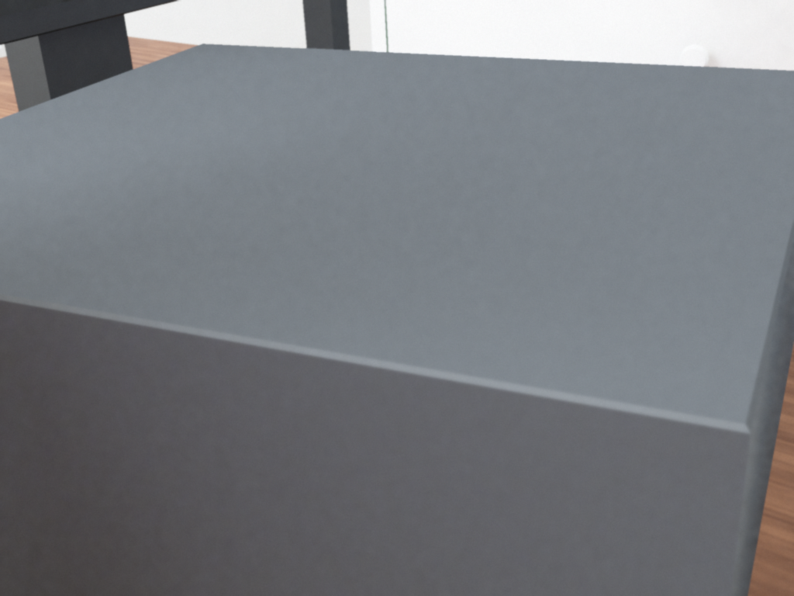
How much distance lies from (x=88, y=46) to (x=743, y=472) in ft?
1.412

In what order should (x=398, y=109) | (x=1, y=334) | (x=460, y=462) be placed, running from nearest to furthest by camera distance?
(x=460, y=462)
(x=1, y=334)
(x=398, y=109)

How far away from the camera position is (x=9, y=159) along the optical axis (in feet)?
0.839

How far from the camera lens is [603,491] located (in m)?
0.145

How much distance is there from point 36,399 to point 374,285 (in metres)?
0.068

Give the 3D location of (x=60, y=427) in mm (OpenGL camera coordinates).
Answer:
(-63, -24, -189)

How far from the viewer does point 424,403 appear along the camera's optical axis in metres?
0.151

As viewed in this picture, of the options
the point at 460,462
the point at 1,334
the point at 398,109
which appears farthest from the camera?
the point at 398,109

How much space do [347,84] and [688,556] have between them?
0.203 meters

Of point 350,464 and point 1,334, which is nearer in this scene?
point 350,464

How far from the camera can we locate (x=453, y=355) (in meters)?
0.153

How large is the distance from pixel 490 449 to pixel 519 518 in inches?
0.48

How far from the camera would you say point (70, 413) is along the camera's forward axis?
0.186m

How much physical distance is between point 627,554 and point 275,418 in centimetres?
5.9

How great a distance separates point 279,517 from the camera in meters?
0.175

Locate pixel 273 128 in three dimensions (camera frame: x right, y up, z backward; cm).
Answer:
(-3.3, 4.5, -27.0)

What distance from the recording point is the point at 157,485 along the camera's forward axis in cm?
18.4

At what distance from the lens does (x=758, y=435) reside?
0.521ft

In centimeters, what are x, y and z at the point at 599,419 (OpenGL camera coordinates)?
(2.8, -1.7, -14.0)

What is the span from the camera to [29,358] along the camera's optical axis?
18.4 cm

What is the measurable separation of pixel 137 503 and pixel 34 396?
0.091ft

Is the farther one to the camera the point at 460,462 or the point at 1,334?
the point at 1,334
